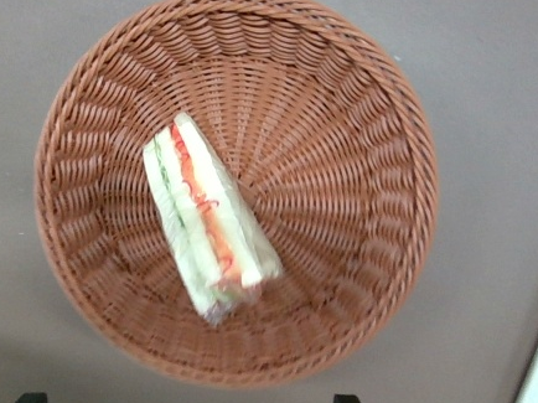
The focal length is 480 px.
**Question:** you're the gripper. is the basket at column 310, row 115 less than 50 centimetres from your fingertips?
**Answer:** Yes

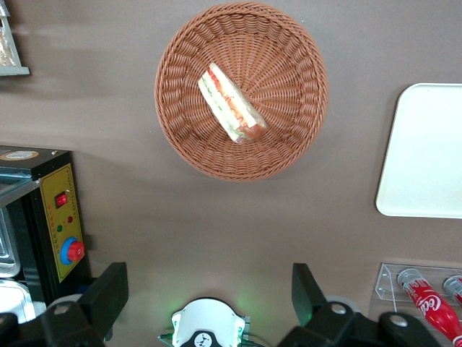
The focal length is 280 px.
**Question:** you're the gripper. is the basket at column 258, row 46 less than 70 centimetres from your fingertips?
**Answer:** Yes

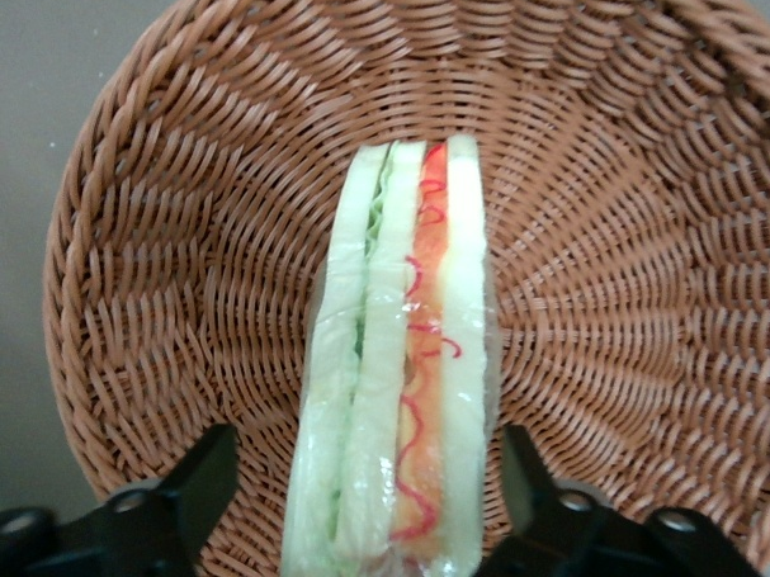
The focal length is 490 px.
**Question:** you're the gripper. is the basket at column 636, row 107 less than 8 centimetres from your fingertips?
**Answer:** No

